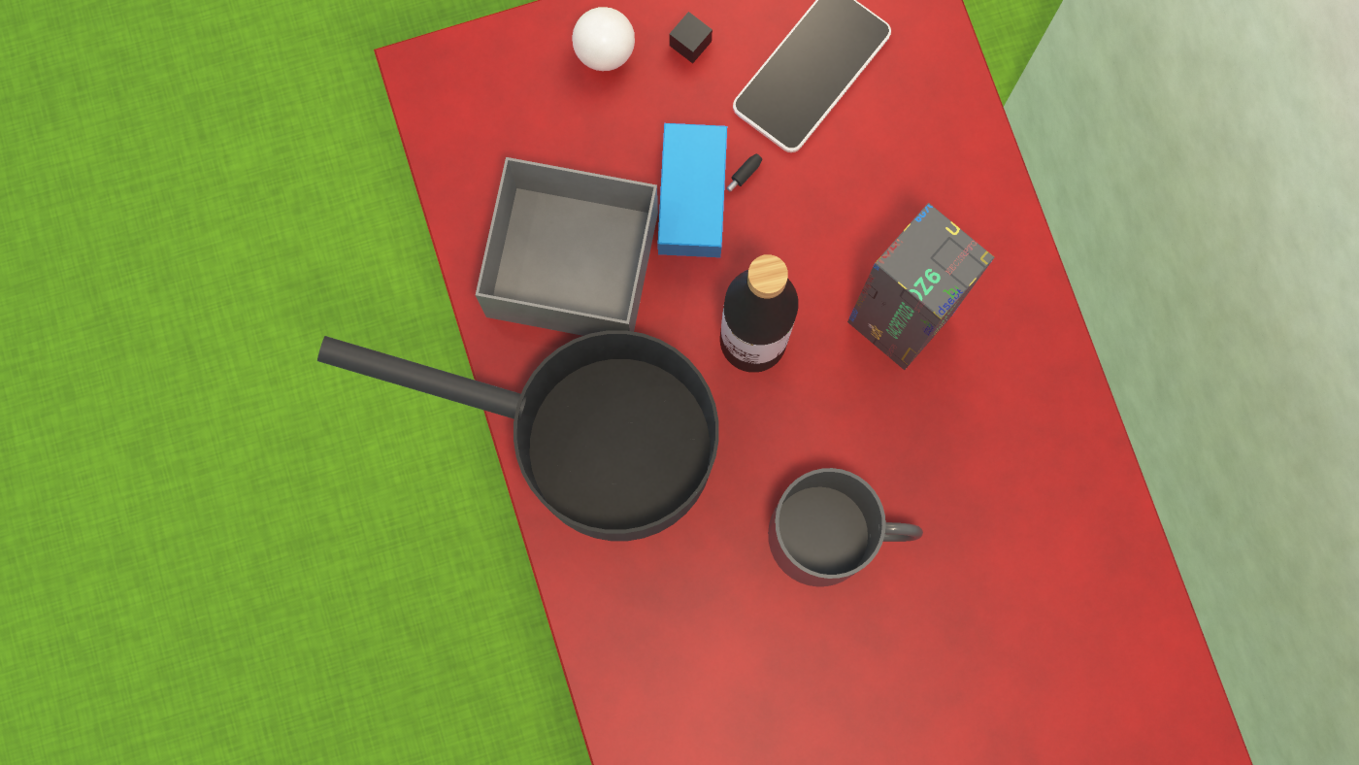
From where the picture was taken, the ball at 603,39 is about one hundred forty-five centimetres away.
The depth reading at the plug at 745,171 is one hundred forty-seven centimetres.
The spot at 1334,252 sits one hundred fifty-three centimetres from the camera.
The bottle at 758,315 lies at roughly one hundred twenty-eight centimetres from the camera.
